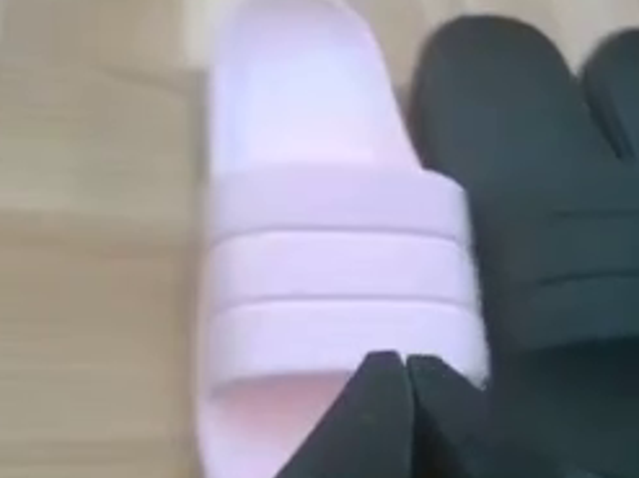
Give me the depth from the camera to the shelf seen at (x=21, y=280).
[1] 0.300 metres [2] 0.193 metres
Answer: 1
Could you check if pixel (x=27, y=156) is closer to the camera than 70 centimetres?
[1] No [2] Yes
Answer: 2
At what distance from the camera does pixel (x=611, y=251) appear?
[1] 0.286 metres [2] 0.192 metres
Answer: 1
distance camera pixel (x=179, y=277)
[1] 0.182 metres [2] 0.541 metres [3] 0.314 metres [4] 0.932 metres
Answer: 3
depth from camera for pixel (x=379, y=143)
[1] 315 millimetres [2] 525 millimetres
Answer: 1
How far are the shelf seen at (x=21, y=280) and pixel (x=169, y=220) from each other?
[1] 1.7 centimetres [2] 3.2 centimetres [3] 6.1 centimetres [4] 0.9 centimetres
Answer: 3
